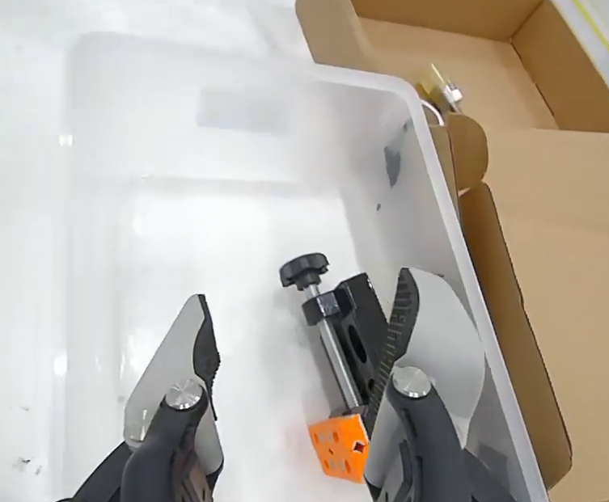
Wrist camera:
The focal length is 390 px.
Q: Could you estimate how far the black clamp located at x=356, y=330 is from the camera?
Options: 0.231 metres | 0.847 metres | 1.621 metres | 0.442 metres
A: 0.231 metres
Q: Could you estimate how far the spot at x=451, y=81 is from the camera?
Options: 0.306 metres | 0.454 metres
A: 0.454 metres
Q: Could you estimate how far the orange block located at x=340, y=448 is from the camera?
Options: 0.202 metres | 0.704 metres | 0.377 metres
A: 0.202 metres
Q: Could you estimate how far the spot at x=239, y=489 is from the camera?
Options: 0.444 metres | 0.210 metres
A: 0.210 metres
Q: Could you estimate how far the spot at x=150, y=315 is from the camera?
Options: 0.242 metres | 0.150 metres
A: 0.242 metres
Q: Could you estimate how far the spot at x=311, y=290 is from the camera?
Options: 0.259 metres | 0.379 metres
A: 0.259 metres
